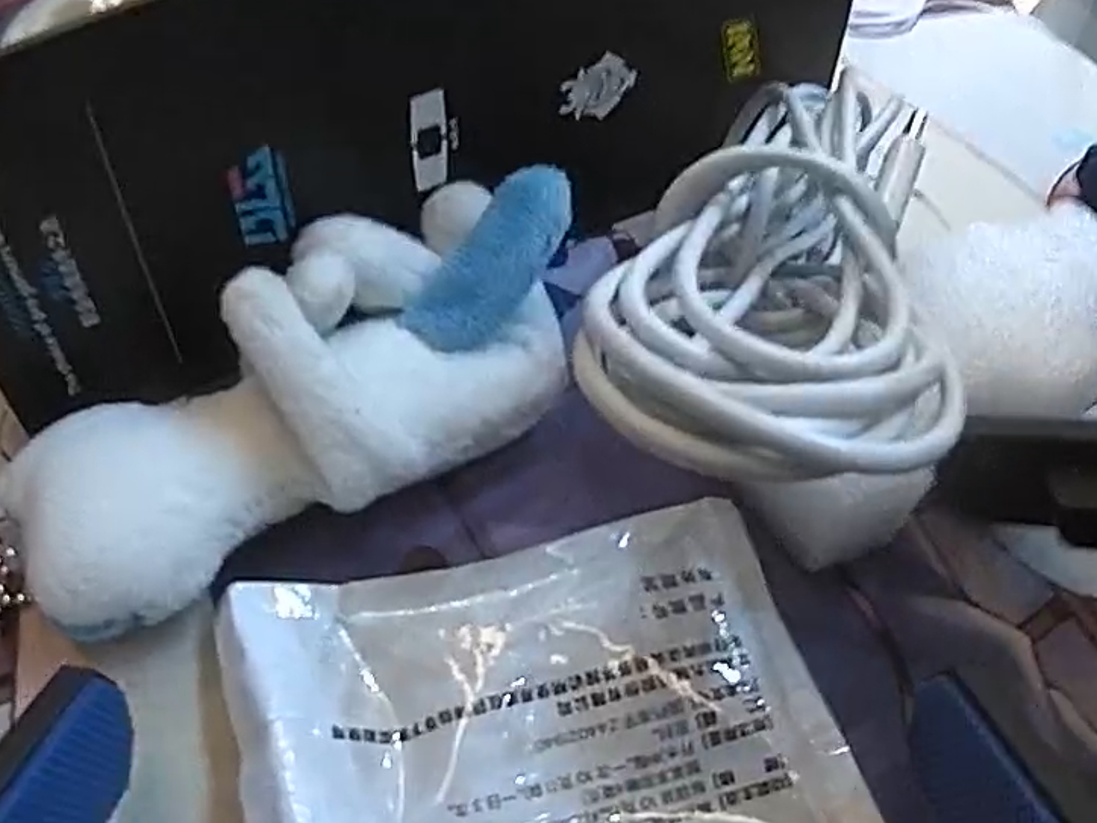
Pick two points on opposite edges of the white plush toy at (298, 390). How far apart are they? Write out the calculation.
Actual span: about 3.6 cm
Edge pixels: (239, 274), (359, 508)
Span in pixels = sqrt((359 - 239)^2 + (508 - 274)^2) = 263 px
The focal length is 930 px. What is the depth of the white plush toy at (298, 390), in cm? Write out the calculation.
Depth = focal length * actual span / span in pixels = 930 * 3.6 / 263 = 12.7 cm
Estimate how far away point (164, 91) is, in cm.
11.2
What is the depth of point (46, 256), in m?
0.120
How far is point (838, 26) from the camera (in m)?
0.172
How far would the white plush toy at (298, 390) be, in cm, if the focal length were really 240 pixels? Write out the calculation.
Depth = focal length * actual span / span in pixels = 240 * 3.6 / 263 = 3.3 cm
